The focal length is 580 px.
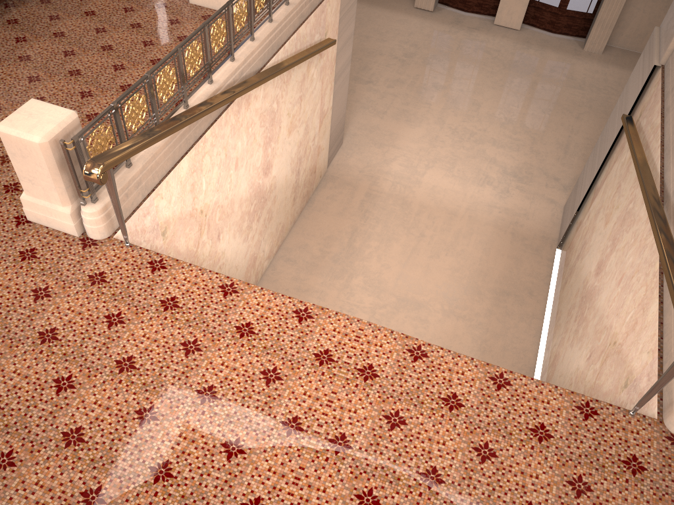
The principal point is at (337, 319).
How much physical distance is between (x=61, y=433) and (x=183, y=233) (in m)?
2.53

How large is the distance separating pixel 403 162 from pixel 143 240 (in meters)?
6.30

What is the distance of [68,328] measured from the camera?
3793 millimetres

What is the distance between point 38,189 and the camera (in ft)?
13.3

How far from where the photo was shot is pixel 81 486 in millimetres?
3165

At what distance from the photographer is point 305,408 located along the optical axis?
11.7 feet

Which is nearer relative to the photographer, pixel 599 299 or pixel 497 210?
pixel 599 299

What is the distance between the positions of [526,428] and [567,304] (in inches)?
165

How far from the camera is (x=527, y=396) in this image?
12.3 ft

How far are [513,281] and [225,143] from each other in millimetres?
4785

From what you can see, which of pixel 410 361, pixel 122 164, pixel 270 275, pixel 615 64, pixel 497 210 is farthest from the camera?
pixel 615 64

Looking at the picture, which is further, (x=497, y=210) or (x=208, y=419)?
(x=497, y=210)

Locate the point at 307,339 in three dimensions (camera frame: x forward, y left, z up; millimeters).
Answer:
(3889, 196, -138)

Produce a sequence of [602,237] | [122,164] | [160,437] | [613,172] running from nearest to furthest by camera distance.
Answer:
[160,437], [122,164], [602,237], [613,172]

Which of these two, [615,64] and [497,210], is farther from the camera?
[615,64]

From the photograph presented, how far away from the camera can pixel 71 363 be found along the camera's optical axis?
363 cm

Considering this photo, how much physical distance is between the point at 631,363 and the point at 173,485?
137 inches

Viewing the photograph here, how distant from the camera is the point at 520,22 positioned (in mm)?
13214

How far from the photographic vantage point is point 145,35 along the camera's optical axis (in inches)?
242

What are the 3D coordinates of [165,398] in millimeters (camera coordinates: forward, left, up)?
(3532, 1044, -487)

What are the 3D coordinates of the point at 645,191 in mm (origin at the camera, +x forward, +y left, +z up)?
(4857, -2583, 1073)

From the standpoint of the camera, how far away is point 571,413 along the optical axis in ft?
12.1

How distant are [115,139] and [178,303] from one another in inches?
51.3
